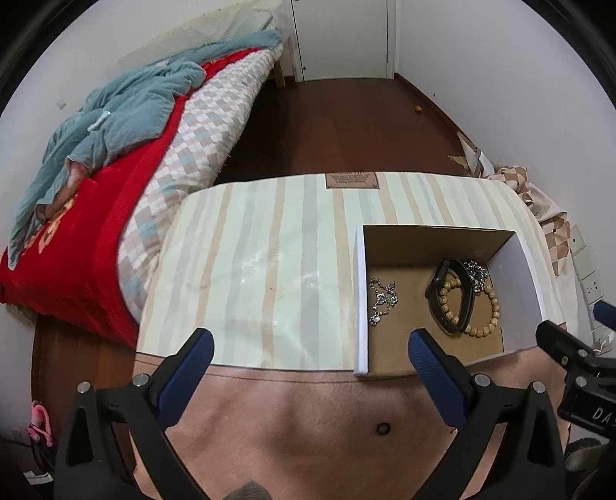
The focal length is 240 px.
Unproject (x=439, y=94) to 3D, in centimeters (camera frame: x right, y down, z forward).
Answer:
(84.5, -109.3, 107.7)

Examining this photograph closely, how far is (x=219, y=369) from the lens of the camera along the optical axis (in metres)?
0.208

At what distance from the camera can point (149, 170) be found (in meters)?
0.339

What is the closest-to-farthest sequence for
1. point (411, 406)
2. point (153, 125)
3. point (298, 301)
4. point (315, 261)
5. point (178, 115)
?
point (411, 406)
point (298, 301)
point (315, 261)
point (153, 125)
point (178, 115)

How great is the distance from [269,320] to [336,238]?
4.66 inches

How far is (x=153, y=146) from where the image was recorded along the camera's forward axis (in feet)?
1.240

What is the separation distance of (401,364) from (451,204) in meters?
0.227

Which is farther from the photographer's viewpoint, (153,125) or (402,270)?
(153,125)

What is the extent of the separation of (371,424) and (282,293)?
159mm

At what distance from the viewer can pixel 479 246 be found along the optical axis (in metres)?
0.199

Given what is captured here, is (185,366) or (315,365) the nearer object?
(185,366)

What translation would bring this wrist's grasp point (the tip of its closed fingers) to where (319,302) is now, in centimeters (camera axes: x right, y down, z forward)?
(1.0, 0.7, 10.5)

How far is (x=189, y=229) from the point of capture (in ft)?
0.995

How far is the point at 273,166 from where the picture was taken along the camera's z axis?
3.406 feet

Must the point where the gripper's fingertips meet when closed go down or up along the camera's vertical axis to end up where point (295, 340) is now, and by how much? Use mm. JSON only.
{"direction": "down", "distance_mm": 41}

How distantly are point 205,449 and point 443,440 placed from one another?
234 millimetres

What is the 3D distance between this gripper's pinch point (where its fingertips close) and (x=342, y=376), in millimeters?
101

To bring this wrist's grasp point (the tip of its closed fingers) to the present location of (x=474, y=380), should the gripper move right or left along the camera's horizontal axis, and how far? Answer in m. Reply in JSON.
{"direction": "right", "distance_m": 0.059}

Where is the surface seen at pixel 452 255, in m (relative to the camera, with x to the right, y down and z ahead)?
(0.150, -0.006, 0.217)

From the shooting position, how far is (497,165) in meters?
0.660

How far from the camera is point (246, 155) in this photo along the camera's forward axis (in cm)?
110.9

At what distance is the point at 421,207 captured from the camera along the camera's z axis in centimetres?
28.2

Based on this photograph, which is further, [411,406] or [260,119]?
[260,119]

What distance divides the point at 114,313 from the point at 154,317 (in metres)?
0.128

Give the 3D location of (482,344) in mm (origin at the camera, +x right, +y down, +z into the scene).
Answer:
(182, 88, 189)

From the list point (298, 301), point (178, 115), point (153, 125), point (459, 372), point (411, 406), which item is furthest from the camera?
point (178, 115)

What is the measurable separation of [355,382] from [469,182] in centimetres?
33.2
